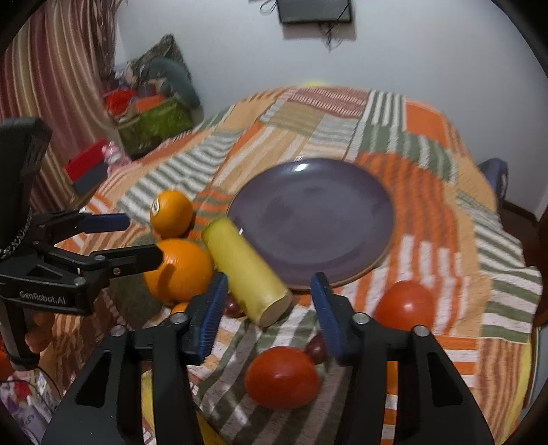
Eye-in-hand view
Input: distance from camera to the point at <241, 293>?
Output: The camera depth at the point at <241, 293> is 15.2 cm.
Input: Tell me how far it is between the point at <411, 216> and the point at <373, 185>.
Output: The point at <373, 185> lies at a distance from the point at <411, 216> of about 6.1 cm.
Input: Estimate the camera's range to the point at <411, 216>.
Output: Measured from the camera, the point at <411, 216> is 21.1 cm away.
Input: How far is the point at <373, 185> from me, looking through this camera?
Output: The point at <373, 185> is at a depth of 23.4 cm.
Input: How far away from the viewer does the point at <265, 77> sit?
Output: Seen from the camera, the point at <265, 77> lies at a depth of 109.0 cm.
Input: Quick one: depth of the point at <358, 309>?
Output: The estimated depth of the point at <358, 309> from the camera is 15.2 cm.
